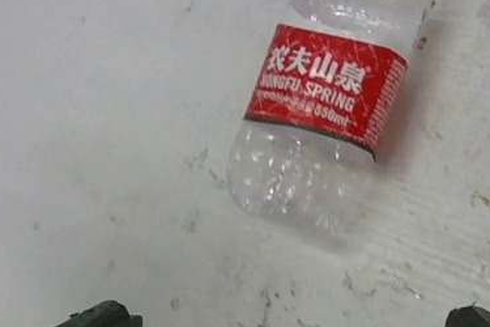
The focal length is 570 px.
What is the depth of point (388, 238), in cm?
28.4
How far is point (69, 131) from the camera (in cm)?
39.8
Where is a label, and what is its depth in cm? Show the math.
Pixel: (331, 76)
Opposite edges: (262, 68), (392, 105)
Apparent size = √((392 - 262)² + (105 - 68)²) = 135 px
Physical size ≈ 6.4 cm
Depth = focal length · physical size / apparent size = 570 · 6.4 / 135 = 27.0 cm
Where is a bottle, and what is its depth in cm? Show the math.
Pixel: (361, 0)
Opposite edges: (271, 44), (398, 90)
Apparent size = √((398 - 271)² + (90 - 44)²) = 135 px
Physical size ≈ 6.4 cm
Depth = focal length · physical size / apparent size = 570 · 6.4 / 135 = 27.0 cm
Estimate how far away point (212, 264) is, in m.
0.327
